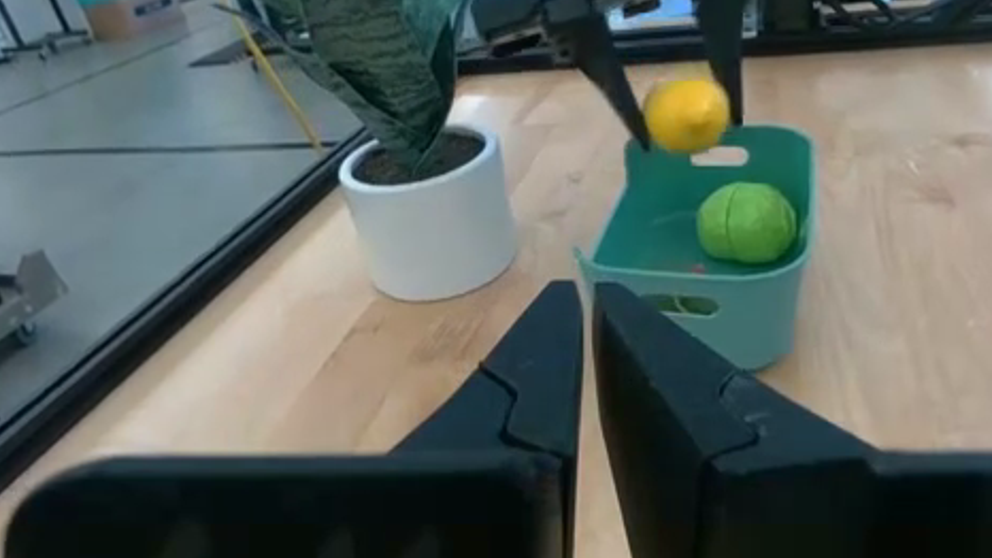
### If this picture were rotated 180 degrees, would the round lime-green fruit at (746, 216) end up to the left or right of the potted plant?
left

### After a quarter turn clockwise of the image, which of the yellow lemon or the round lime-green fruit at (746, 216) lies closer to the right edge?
the yellow lemon

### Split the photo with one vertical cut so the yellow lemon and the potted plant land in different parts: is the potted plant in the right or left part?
left

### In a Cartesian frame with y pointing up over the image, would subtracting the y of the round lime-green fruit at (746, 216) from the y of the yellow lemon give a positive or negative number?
positive

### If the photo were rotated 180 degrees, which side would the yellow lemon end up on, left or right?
left

